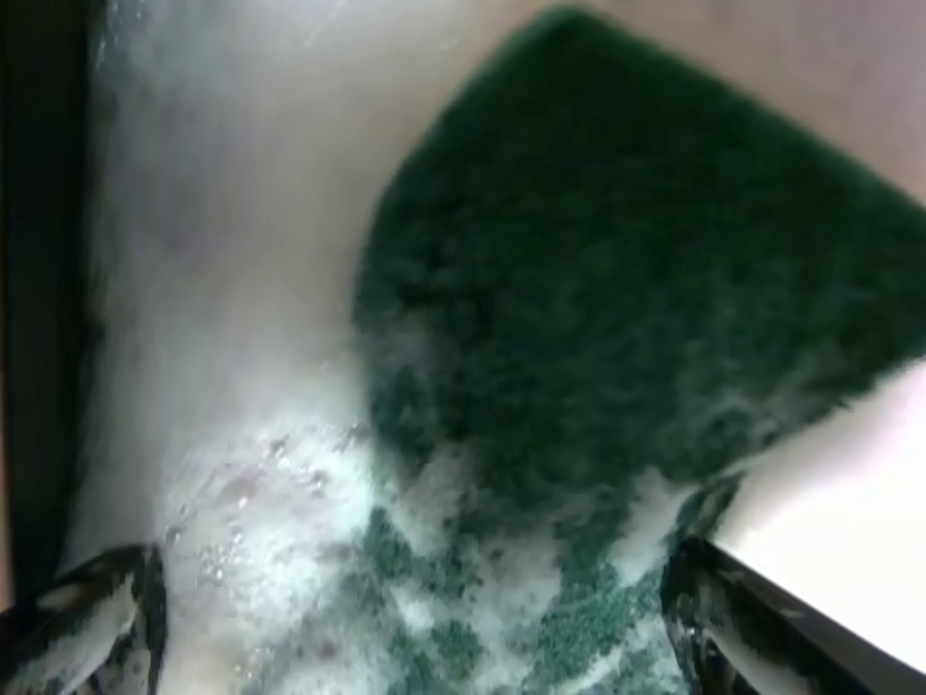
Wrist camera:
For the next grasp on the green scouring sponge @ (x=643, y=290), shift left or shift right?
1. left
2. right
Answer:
2
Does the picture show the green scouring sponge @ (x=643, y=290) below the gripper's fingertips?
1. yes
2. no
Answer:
2
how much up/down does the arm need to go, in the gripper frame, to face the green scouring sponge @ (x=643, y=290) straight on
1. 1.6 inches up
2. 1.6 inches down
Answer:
1
